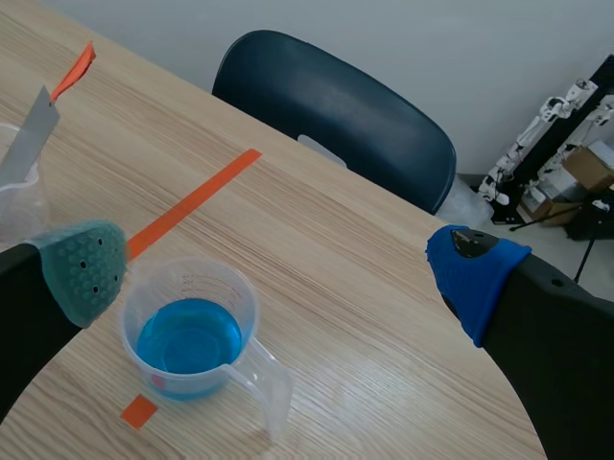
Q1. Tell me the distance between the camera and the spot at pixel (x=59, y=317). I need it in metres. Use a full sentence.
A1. The depth of the spot at pixel (x=59, y=317) is 0.087 m.

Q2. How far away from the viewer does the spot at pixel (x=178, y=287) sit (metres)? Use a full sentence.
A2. In camera coordinates, the spot at pixel (x=178, y=287) has a depth of 0.302 m.

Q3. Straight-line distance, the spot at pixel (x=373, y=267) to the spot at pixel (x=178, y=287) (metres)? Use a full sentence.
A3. The spot at pixel (x=178, y=287) lies at a distance from the spot at pixel (x=373, y=267) of about 0.227 m.

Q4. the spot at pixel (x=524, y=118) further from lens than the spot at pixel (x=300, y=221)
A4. yes

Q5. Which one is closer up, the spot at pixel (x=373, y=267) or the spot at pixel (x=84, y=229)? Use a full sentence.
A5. Checking the spot at pixel (x=373, y=267) against the spot at pixel (x=84, y=229), the one with less depth is the spot at pixel (x=84, y=229).

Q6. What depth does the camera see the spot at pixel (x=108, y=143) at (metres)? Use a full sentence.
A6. The distance from the camera to the spot at pixel (x=108, y=143) is 0.462 m.

